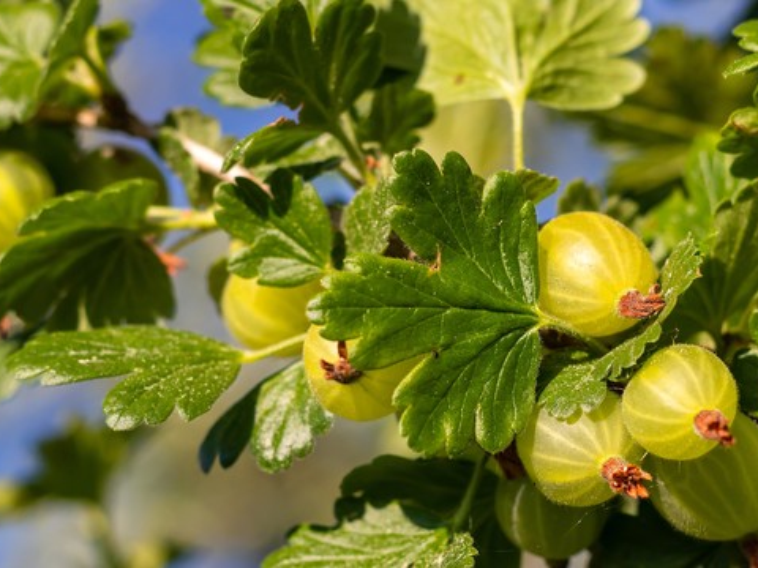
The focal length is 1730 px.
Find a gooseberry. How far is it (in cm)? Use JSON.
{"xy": [720, 486], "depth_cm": 22.3}
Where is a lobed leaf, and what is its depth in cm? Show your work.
Location: (450, 305)
Endpoints: (447, 156), (454, 453)
Size in the image = √((454 - 447)² + (453 - 156)²) = 297 px
Real size ≈ 3.8 cm
Distance = focal length × real size / size in the image = 1730 × 3.8 / 297 = 22.1 cm
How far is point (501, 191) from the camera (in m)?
0.23
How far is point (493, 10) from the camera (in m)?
0.30
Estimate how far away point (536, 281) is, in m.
0.23
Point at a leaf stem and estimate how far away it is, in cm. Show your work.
Location: (469, 496)
Endpoints: (455, 529), (485, 453)
Size in the image = √((485 - 455)² + (529 - 453)²) = 82 px
Real size ≈ 1.1 cm
Distance = focal length × real size / size in the image = 1730 × 1.1 / 82 = 23.2 cm
